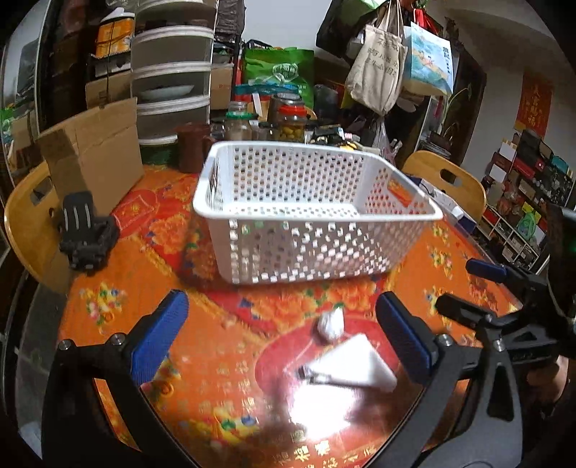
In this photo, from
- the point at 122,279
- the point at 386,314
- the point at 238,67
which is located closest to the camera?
the point at 386,314

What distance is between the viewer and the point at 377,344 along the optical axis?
0.226m

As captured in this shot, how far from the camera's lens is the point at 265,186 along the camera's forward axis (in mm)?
393

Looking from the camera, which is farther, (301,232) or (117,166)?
(117,166)

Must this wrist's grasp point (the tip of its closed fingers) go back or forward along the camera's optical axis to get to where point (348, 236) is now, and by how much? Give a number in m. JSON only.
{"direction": "forward", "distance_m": 0.091}

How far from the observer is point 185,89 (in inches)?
18.39

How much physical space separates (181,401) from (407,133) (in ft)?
4.720

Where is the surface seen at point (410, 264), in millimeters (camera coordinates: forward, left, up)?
(342, -228, -65)

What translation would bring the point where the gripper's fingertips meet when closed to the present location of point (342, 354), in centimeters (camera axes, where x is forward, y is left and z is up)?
(6.0, -6.1, -9.2)

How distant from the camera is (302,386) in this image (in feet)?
0.605

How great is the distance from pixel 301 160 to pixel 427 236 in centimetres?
32.1

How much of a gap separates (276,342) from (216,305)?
0.277 ft

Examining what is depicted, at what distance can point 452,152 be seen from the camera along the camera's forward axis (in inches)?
89.50

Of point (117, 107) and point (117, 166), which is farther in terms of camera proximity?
point (117, 166)

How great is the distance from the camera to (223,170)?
345mm

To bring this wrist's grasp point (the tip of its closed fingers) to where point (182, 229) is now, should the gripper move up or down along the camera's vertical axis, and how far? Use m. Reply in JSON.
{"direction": "up", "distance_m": 0.032}

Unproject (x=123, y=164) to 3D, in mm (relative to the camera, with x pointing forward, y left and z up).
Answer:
(366, 333, 133)

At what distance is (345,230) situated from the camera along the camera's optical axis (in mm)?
217

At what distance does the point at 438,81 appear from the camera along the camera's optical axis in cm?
60.8

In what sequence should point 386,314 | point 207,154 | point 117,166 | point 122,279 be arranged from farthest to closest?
point 207,154 > point 117,166 > point 122,279 > point 386,314

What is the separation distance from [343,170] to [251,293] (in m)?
0.277

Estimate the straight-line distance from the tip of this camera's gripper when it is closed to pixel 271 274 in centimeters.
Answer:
12.9

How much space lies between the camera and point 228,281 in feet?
0.867

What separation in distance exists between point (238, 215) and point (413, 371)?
167 mm

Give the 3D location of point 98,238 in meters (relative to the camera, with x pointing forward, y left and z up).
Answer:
(0.247, 0.274, -0.016)

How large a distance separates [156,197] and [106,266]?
195 millimetres

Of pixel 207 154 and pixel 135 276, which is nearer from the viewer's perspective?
pixel 135 276
